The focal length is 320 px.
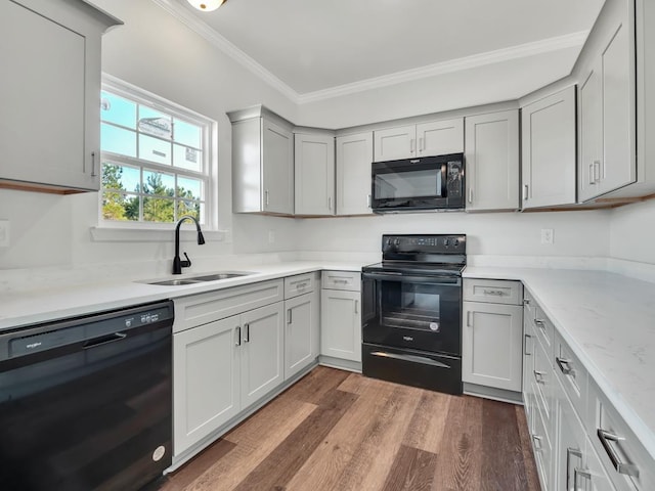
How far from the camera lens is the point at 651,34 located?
1.15m

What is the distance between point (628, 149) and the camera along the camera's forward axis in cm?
126

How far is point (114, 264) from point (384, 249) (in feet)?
7.24

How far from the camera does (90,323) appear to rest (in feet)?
3.91

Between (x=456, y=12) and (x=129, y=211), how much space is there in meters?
2.63

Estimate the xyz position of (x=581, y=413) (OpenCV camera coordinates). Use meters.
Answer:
(0.66, 0.44, 0.84)

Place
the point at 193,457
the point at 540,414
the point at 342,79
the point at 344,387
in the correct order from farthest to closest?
the point at 342,79 > the point at 344,387 > the point at 193,457 > the point at 540,414

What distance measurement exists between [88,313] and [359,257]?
2468mm

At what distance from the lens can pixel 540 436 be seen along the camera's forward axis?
1402mm

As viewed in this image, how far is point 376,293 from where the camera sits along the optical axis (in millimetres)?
2639

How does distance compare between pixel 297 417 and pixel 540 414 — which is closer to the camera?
pixel 540 414

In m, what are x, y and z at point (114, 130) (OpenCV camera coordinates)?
(-1.28, -0.69, 1.95)

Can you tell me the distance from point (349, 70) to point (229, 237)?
6.46ft

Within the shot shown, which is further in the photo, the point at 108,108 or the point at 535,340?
the point at 108,108

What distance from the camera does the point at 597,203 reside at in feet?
6.93

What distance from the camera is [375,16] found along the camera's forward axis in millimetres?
2375

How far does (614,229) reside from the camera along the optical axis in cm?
236

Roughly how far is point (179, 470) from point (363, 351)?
1.52 m

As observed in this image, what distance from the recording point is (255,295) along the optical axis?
2.06 m

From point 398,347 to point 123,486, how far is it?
1.88 meters

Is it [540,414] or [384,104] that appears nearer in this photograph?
[540,414]

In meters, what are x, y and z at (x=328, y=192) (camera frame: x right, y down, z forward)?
(0.00, -0.51, 3.15)

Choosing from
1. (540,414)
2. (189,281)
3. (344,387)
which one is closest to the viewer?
(540,414)
